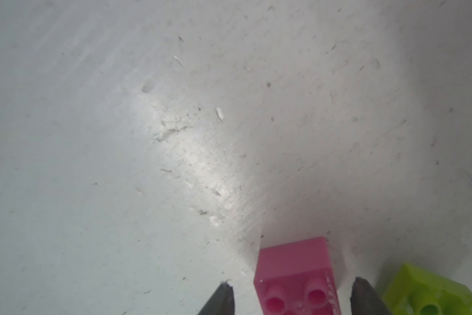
- distance, fingertips to the pink square lego brick seen at x=298, y=296: 0.8 cm
- horizontal and vertical TCP correction for the lime brick seen at x=432, y=306: 6.2 cm right and 0.6 cm down
- the lime brick seen at x=432, y=306 depth from viewpoint: 9.5 cm
